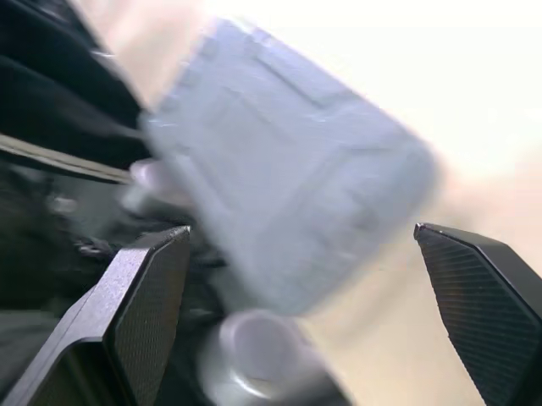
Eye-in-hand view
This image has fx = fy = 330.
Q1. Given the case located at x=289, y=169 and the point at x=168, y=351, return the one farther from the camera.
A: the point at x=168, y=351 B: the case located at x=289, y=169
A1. B

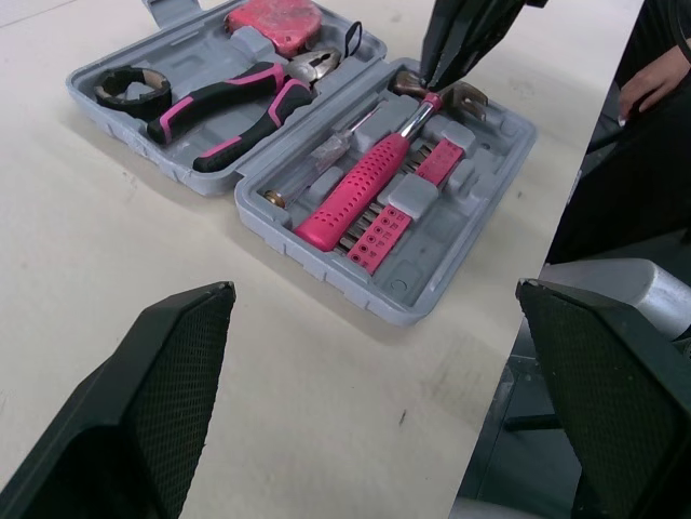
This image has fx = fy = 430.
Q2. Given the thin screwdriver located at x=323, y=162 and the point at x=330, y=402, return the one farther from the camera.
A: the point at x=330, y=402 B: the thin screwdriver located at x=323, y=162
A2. B

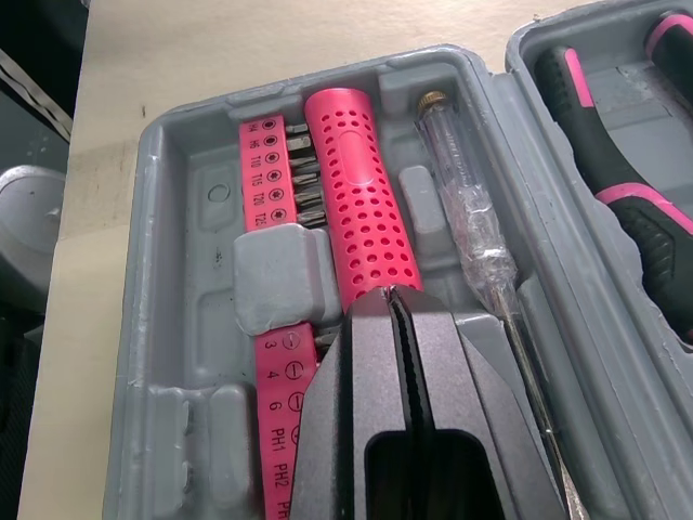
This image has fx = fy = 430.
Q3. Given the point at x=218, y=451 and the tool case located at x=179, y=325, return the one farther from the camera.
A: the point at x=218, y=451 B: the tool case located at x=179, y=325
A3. B

